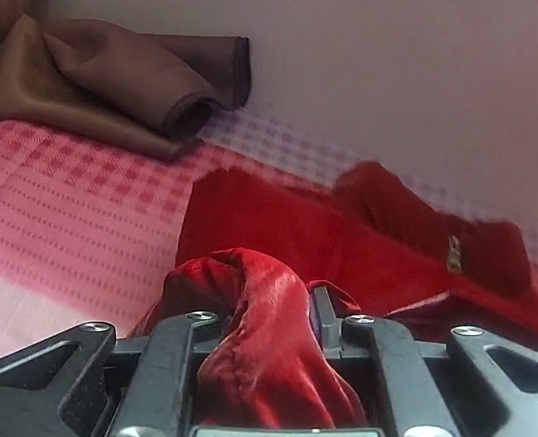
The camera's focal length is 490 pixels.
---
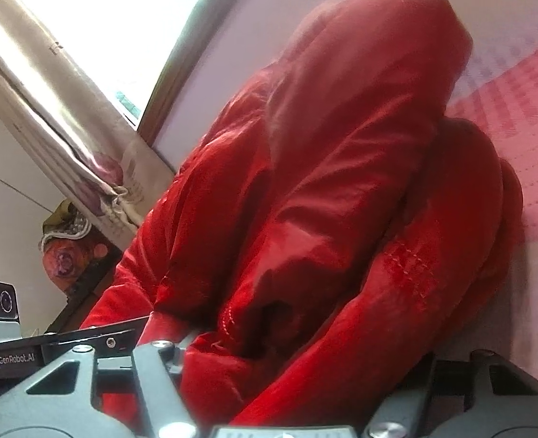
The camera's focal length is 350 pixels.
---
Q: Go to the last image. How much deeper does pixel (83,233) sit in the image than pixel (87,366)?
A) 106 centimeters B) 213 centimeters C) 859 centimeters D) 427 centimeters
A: A
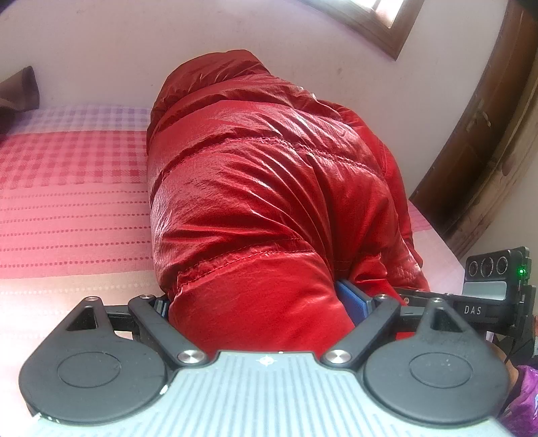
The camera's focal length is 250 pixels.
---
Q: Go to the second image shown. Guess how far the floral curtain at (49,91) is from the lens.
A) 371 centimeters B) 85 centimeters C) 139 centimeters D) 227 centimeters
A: B
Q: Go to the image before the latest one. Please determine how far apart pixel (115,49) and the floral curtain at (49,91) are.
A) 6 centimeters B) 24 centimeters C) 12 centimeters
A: B
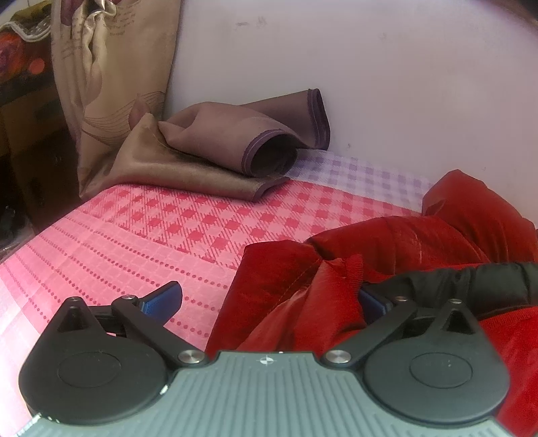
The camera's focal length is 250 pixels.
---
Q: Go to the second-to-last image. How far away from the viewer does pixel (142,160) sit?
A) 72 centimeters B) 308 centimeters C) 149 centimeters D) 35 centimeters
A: D
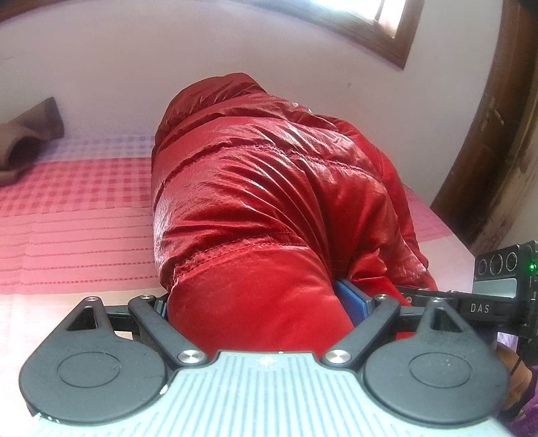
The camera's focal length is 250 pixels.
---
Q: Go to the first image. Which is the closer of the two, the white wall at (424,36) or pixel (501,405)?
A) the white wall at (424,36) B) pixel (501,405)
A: B
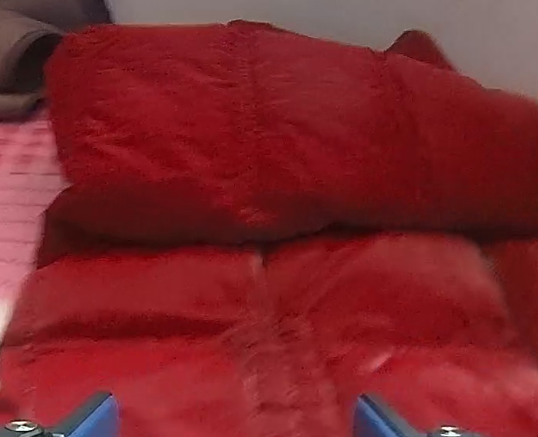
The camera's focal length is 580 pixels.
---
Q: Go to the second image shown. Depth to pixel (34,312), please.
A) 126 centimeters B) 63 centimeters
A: A
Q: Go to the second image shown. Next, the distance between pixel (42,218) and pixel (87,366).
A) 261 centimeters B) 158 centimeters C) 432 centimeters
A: B
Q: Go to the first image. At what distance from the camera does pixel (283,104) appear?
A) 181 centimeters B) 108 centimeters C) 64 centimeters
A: C
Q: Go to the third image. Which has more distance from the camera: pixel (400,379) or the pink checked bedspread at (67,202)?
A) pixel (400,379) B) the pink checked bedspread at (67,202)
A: B
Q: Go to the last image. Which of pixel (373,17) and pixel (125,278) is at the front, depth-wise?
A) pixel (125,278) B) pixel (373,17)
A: A
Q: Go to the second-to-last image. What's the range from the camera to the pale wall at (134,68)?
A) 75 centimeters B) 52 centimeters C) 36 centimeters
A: C
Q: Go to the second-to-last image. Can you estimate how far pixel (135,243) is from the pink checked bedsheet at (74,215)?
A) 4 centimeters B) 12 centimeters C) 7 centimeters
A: B
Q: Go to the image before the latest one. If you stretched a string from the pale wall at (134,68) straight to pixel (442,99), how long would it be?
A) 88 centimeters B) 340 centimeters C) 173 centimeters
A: A
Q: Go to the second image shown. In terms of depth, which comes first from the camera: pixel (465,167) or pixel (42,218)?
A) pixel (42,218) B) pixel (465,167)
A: B
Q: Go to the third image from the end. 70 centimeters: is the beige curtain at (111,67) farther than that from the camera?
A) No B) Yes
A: A
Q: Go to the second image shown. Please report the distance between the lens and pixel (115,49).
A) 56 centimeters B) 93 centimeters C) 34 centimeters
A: B
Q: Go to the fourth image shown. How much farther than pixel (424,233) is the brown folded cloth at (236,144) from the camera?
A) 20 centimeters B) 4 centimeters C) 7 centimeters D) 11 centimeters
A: D
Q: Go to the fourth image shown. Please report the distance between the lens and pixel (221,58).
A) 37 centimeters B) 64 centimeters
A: A
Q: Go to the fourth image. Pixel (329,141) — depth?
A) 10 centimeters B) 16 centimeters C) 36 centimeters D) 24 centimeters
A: C
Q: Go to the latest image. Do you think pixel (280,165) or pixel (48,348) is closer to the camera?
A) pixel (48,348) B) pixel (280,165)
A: A
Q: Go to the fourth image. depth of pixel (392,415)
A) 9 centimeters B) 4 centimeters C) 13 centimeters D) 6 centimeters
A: B
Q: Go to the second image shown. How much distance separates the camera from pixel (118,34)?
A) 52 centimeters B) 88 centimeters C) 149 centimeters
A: B
